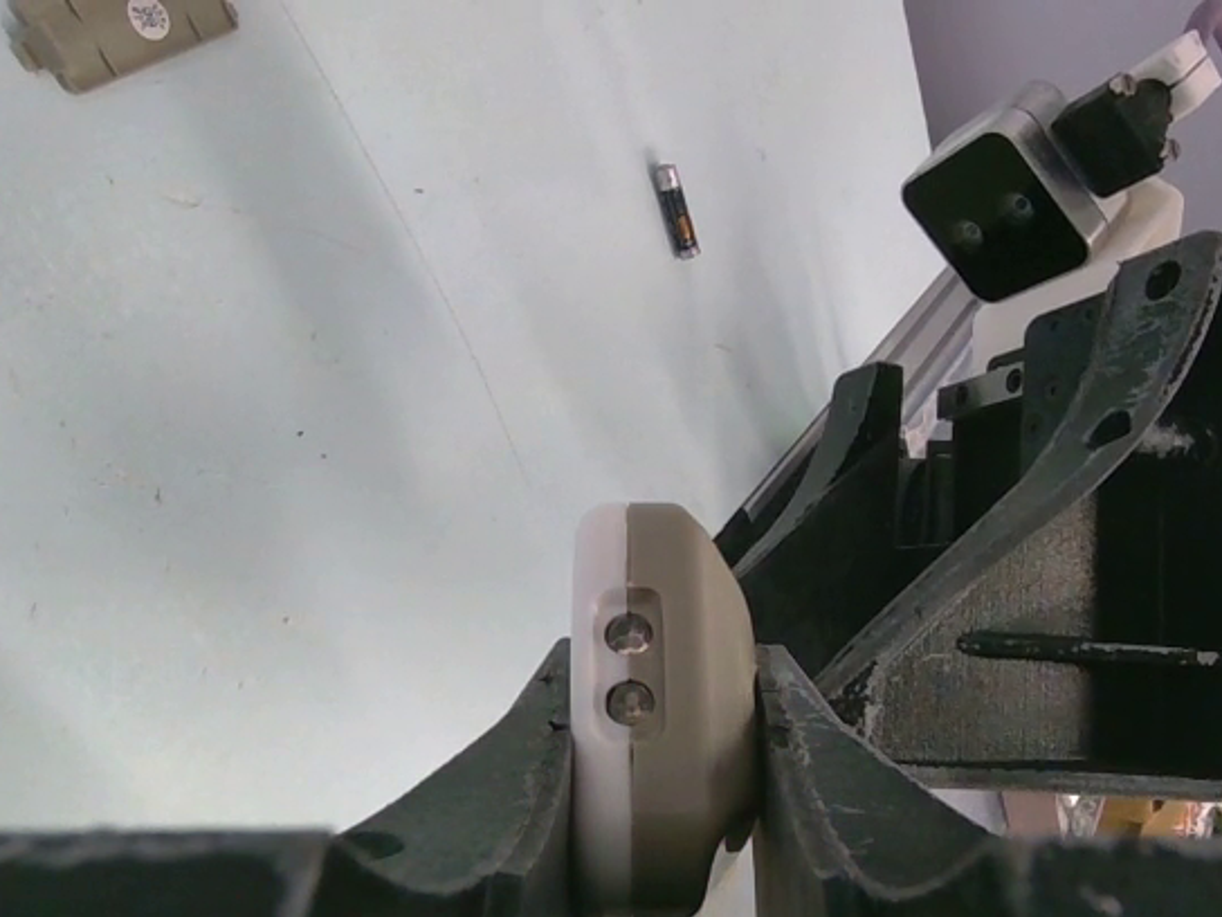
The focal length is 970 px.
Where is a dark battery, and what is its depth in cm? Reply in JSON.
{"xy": [681, 230], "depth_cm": 45.1}
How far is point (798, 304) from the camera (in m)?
0.546
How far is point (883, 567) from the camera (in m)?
0.251
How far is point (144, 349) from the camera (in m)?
0.275
